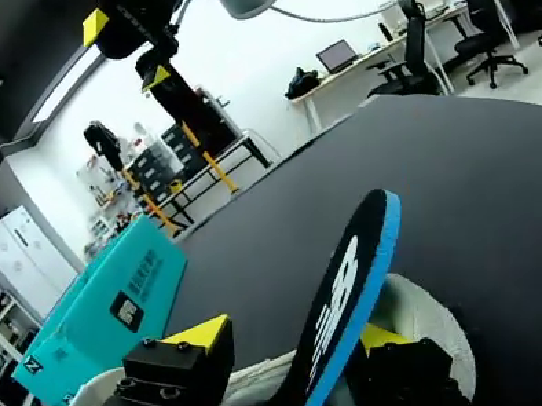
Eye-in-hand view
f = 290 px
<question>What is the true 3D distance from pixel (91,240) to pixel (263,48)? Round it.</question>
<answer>around 295cm</answer>
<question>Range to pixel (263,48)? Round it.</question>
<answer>around 271cm</answer>
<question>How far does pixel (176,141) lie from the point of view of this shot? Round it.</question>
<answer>around 261cm</answer>
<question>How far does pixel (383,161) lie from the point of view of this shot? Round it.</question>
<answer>around 45cm</answer>
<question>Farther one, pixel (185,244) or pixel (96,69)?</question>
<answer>pixel (96,69)</answer>
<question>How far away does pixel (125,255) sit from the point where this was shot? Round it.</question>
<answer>around 49cm</answer>
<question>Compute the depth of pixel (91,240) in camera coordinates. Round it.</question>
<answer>around 306cm</answer>
